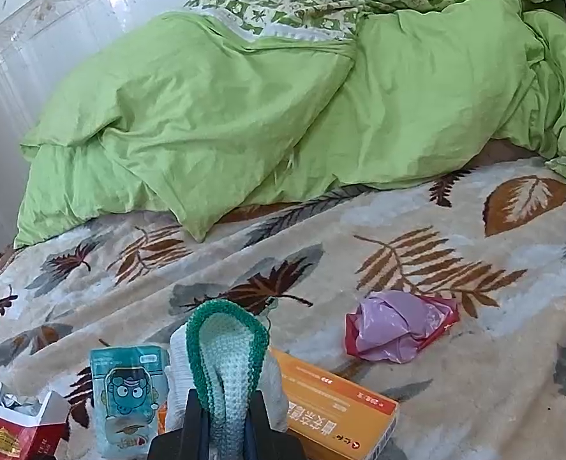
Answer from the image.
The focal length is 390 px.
<question>Please tell me the depth of the teal tissue packet @ (124, 406) as seen from the camera. In millimeters, please. Roughly is fine. Reply in plain English.</question>
<answer>I'd say 225 mm.</answer>
<question>Please tell me the depth of the orange box @ (341, 425) as seen from the camera. In millimeters, please. Roughly is fine. Reply in plain English.</question>
<answer>I'd say 198 mm.</answer>
<question>Please tell me the depth of the crumpled pink-purple bag @ (399, 326) as seen from the camera. In millimeters, please. Roughly is fine. Reply in plain English.</question>
<answer>I'd say 242 mm.</answer>
<question>Please tell me the depth of the green cuff @ (226, 361) as seen from the camera. In millimeters, please. Roughly is fine. Reply in plain English.</question>
<answer>I'd say 101 mm.</answer>
<question>Please tell me the depth of point (177, 34) as seen from the camera. In millimeters, please. Roughly is fine. Reply in plain English.</question>
<answer>I'd say 565 mm.</answer>
